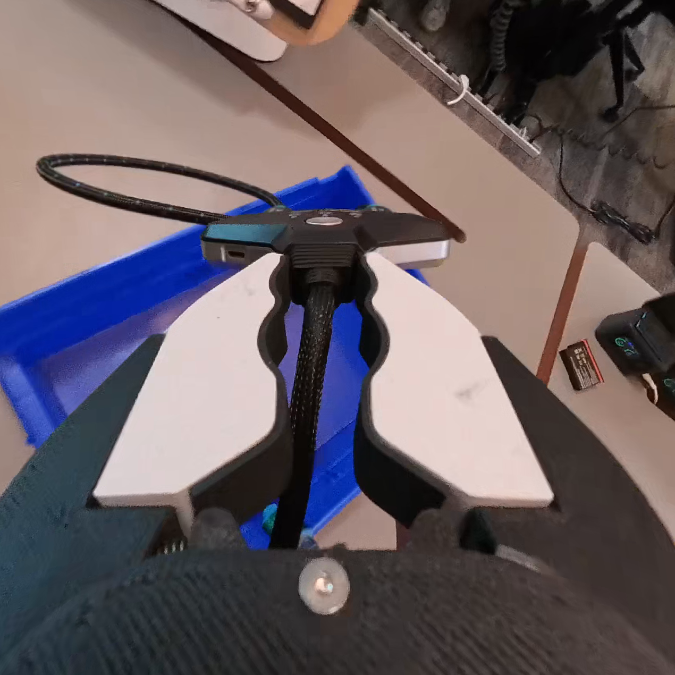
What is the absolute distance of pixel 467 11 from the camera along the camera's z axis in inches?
69.77

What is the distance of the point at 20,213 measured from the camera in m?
0.34

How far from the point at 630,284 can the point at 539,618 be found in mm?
720

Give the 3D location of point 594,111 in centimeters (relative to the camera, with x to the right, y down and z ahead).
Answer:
(123.3, -110.6, 197.2)

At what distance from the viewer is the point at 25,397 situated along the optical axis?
0.28m

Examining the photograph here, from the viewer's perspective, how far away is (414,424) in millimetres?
77

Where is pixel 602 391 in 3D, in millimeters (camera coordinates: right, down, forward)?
(334, 60, 567)

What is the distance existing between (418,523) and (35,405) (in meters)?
0.30

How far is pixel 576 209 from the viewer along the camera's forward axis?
1761 mm

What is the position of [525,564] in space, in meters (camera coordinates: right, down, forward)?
(0.024, 0.028, 0.060)

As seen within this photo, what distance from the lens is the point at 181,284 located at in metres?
0.36

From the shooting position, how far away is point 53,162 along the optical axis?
0.931 feet

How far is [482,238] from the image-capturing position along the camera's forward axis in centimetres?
53.6

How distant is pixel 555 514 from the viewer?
6.6cm
